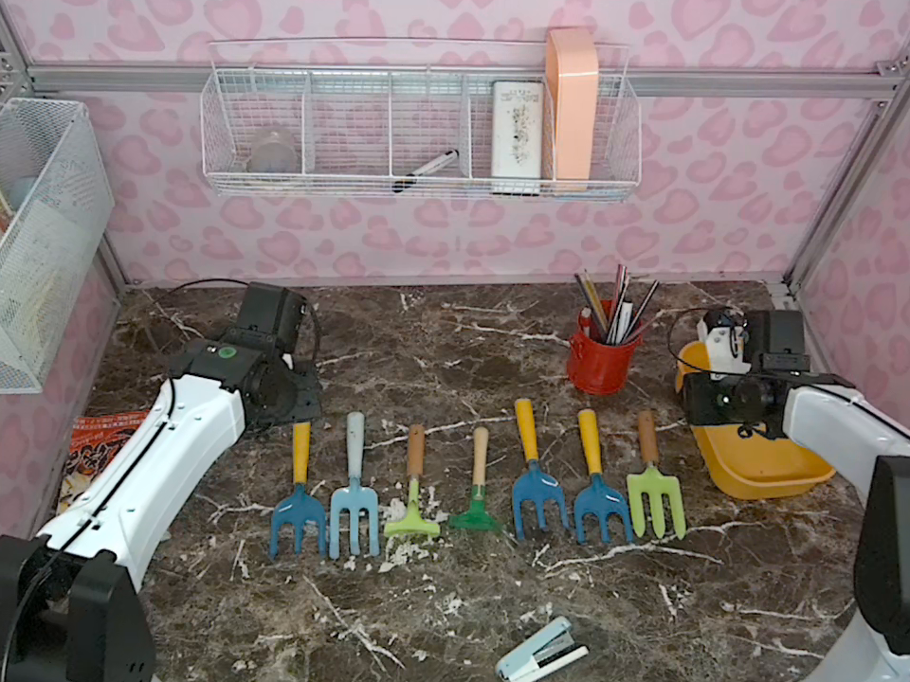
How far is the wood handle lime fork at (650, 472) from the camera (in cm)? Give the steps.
Edge pixels: (640, 411), (661, 534)
Real size ≈ 17.6 cm
Size in the image = sqrt((661 - 640)^2 + (534 - 411)^2) = 125 px
Focal length ≈ 710 px
Distance = focal length * real size / size in the image = 710 * 17.6 / 125 = 100.0 cm
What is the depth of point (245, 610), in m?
0.877
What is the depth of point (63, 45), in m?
0.951
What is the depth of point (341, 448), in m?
1.018
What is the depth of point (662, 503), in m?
0.961
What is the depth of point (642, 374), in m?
1.107
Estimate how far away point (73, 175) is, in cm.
95.6
